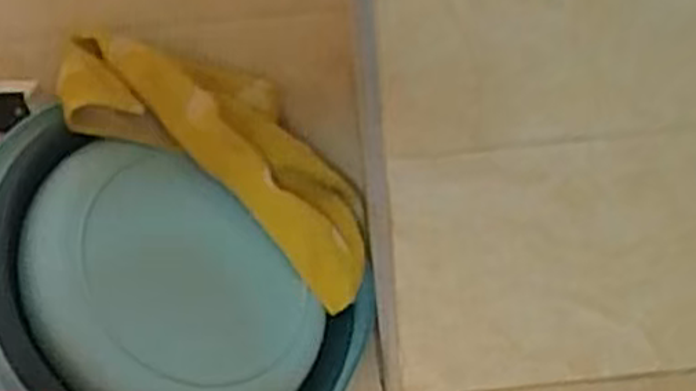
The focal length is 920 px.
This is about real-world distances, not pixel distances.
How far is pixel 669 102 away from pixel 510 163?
0.12 m

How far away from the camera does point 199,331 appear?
0.76 meters

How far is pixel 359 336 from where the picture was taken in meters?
0.87

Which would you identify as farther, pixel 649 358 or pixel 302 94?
pixel 302 94

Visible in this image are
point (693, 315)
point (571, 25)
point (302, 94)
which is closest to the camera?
point (571, 25)

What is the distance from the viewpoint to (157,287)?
763 mm

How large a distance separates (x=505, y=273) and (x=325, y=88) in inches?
12.10

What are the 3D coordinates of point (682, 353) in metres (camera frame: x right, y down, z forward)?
(0.306, 0.144, 0.842)

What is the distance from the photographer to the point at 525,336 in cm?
82.3

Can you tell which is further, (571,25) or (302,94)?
(302,94)

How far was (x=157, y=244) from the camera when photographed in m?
0.78

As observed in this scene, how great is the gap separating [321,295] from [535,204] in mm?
224

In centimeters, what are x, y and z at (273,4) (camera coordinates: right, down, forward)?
(-6.9, -17.6, 84.7)

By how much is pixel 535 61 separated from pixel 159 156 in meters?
0.34

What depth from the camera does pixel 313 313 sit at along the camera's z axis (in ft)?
2.73

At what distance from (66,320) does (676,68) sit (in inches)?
20.01

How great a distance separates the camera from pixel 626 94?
2.164 feet

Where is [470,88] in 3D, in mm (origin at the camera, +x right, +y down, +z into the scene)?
(85, -74, 638)

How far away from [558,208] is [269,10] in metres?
0.33

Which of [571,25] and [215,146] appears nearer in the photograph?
[571,25]

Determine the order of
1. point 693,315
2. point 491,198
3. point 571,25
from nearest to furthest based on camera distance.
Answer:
point 571,25 < point 491,198 < point 693,315

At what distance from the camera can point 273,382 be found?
786 millimetres

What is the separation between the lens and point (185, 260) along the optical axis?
2.539 ft
